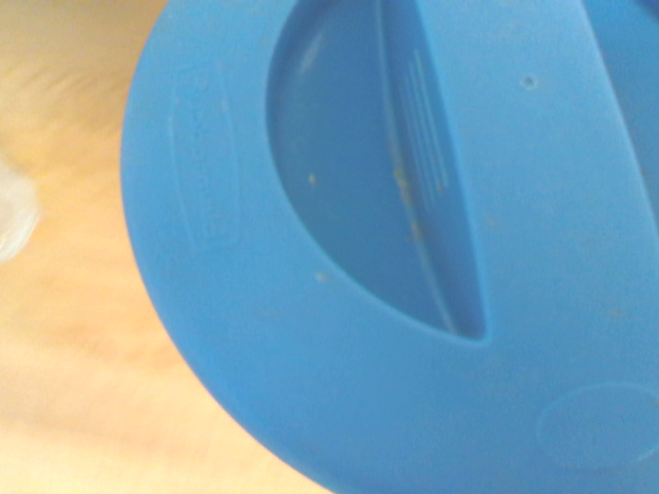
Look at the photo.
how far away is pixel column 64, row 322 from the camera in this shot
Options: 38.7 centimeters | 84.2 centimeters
38.7 centimeters
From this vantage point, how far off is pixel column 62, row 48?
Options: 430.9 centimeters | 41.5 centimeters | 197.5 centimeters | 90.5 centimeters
41.5 centimeters
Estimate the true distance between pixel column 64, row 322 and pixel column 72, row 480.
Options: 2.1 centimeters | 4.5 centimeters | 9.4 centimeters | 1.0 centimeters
9.4 centimeters
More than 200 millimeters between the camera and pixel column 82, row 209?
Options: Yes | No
Yes
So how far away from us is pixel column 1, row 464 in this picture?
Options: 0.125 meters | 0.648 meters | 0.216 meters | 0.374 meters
0.374 meters
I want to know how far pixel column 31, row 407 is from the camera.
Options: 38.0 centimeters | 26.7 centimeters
38.0 centimeters
